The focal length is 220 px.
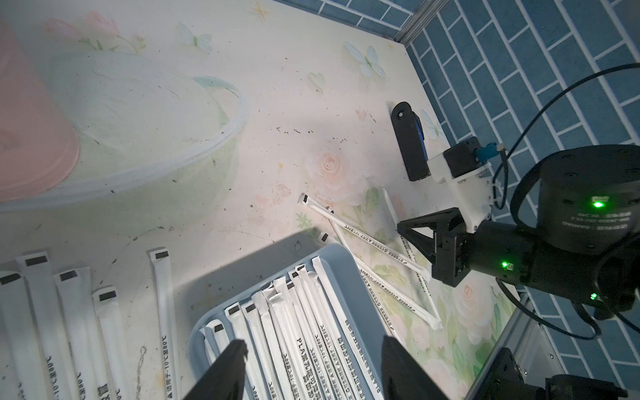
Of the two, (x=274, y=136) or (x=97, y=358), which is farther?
(x=274, y=136)

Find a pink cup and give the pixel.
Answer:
(31, 138)

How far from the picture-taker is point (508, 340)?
18.29 inches

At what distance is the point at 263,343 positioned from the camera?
0.730 feet

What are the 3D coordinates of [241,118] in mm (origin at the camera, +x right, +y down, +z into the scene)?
(-95, -119, 297)

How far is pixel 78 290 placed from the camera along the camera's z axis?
17.6 cm

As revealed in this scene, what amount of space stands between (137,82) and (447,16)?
71.5 cm

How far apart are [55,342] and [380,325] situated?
29.0 centimetres

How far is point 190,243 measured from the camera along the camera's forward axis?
225 mm

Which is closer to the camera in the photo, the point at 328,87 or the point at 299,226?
the point at 299,226

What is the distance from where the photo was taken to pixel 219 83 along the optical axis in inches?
11.62

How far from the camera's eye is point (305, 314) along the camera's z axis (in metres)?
0.258

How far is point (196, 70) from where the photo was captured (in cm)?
28.4

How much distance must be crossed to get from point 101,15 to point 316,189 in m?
0.300

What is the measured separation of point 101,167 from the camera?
20.5cm

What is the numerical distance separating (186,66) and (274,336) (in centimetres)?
31.6

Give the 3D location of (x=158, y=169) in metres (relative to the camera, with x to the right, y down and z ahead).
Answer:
(-0.157, -0.043, 0.229)
